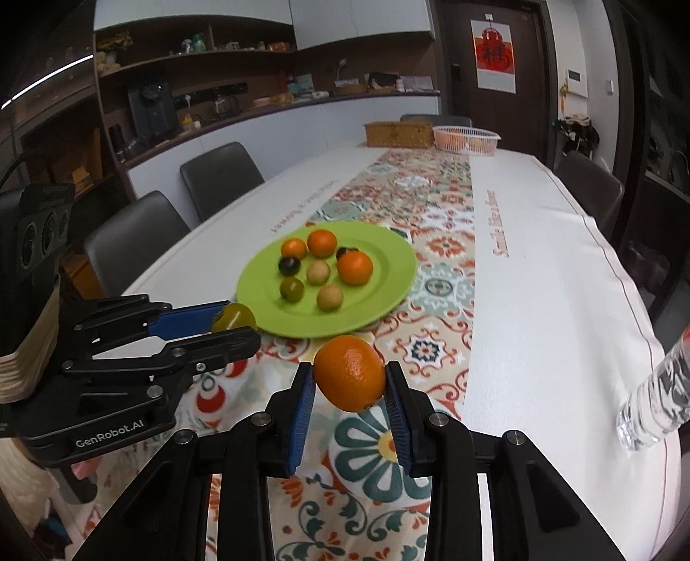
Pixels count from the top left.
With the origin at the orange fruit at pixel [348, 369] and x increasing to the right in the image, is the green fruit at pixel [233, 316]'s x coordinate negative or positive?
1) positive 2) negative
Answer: 2) negative
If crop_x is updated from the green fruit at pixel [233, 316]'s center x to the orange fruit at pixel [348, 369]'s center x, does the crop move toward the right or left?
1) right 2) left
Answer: 1) right
